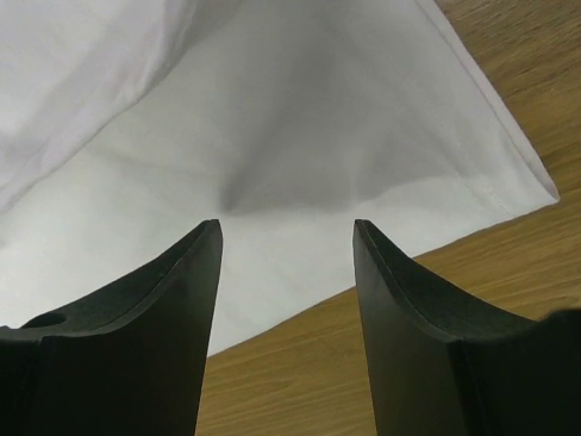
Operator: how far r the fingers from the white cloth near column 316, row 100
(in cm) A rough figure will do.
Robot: 4 centimeters
